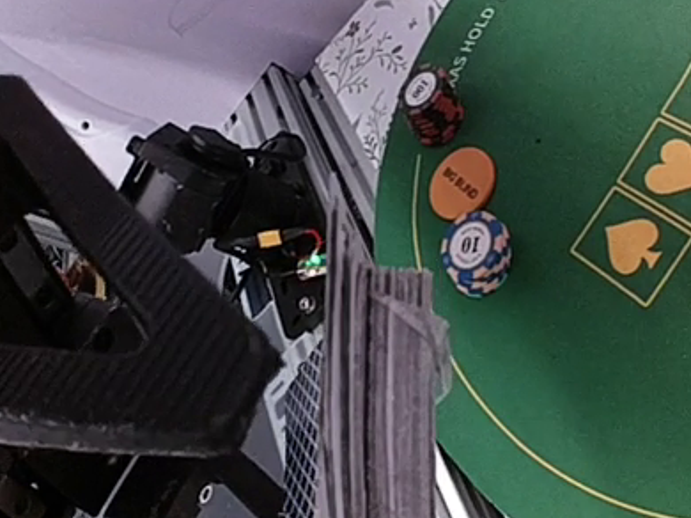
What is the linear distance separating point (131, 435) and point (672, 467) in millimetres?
249

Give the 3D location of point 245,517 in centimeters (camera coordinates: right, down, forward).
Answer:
(-8.0, 20.0, 44.0)

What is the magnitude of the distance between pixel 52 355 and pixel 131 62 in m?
0.59

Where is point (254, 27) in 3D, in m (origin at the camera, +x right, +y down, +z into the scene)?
(-0.096, -0.239, 0.593)

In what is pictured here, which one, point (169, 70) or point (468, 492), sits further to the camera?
point (169, 70)

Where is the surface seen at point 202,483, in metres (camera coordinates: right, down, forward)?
(-0.042, 0.064, 0.164)

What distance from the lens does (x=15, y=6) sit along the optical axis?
49.6cm

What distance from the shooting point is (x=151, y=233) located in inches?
3.21

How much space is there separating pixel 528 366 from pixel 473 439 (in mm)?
51

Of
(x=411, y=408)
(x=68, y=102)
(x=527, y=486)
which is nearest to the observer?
(x=411, y=408)

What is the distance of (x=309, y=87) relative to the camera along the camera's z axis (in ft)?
1.92

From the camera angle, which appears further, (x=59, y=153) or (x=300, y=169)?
(x=300, y=169)

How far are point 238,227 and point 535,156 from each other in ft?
0.73

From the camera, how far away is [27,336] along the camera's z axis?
12.9 cm

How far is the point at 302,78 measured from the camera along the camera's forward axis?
60.1 centimetres

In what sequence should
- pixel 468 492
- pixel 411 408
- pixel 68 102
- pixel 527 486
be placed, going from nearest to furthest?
pixel 411 408 → pixel 527 486 → pixel 468 492 → pixel 68 102

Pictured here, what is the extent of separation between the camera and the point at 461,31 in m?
0.42

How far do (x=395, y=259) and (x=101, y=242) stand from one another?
327 mm

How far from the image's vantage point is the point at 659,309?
0.26 meters

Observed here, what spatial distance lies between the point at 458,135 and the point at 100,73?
39.7cm

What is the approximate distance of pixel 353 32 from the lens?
531 millimetres

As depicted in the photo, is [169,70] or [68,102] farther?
[169,70]

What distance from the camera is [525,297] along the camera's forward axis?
31.7 centimetres
